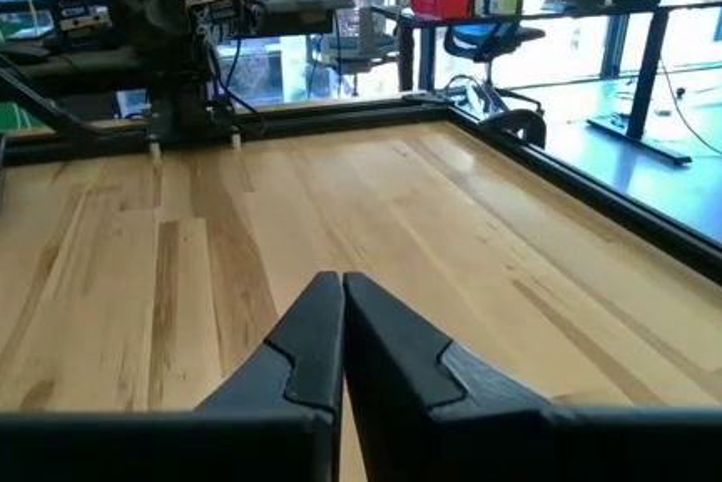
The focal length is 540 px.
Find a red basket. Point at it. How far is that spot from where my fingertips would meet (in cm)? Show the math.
Where the fingertips would meet: pixel (347, 293), depth ≈ 10.9 cm
Red basket: pixel (440, 0), depth ≈ 230.8 cm
Ahead = object depth − fingertip depth = 230.8 − 10.9 = 219.9 cm
Right of the fingertips ≈ 61.0 cm
Down from the fingertips ≈ -87.1 cm
Distance = √(ahead² + right² + down²) = √(219.9² + 61.0² + (-87.1)²) = 244.3 cm
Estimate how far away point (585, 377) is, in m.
0.317
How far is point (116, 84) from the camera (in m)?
1.036
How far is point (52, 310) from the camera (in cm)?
40.5
